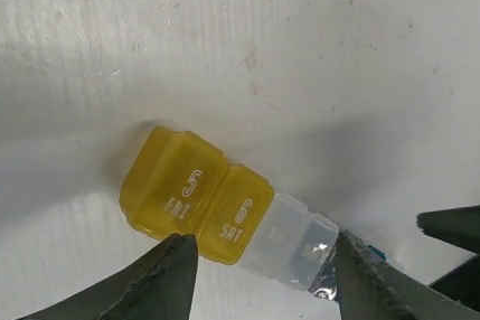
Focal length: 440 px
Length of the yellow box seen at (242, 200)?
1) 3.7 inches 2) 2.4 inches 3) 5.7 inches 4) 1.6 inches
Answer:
4)
